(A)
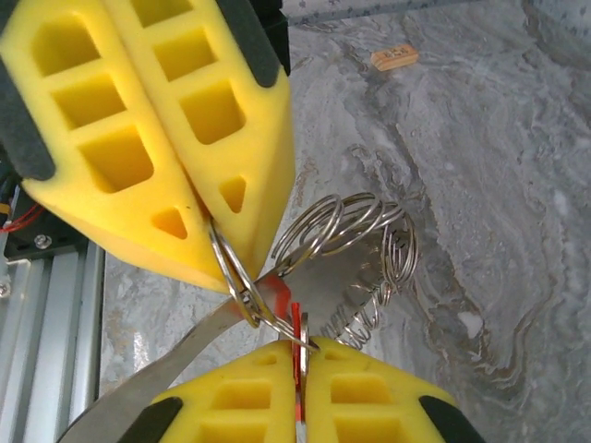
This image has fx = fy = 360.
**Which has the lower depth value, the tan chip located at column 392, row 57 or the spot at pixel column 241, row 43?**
the spot at pixel column 241, row 43

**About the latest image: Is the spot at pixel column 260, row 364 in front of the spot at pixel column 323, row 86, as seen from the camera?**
yes

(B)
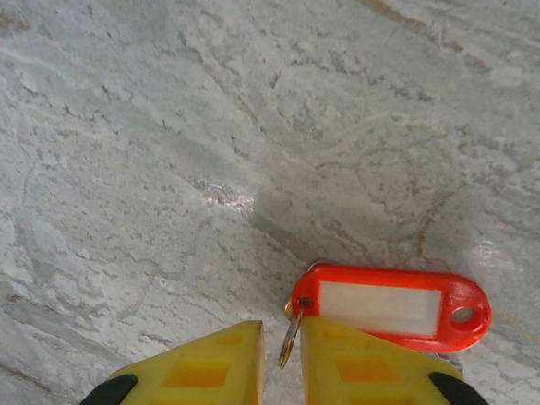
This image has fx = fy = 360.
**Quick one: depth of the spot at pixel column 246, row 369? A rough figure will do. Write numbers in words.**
three inches

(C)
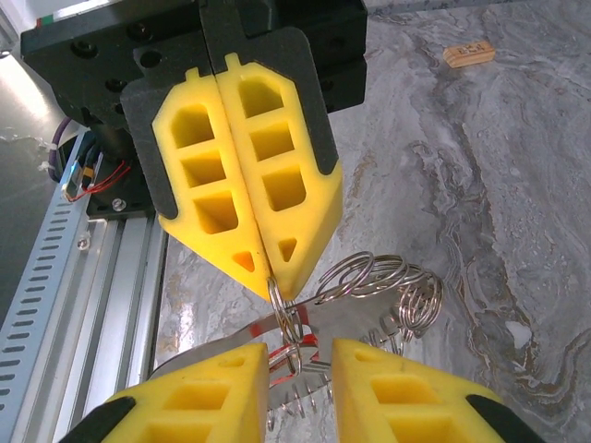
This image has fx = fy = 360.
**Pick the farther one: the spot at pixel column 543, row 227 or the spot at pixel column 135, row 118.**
the spot at pixel column 543, row 227

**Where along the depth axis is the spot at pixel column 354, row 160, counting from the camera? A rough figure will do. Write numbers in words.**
sixteen inches

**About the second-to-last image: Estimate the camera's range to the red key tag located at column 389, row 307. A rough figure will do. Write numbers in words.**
four inches

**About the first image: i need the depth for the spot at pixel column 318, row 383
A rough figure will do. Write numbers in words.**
three inches

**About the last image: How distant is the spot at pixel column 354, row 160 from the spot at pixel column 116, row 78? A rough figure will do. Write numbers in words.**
twelve inches

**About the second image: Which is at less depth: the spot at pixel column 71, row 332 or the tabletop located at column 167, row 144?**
the tabletop located at column 167, row 144

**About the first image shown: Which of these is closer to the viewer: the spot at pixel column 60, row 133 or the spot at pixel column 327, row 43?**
the spot at pixel column 60, row 133

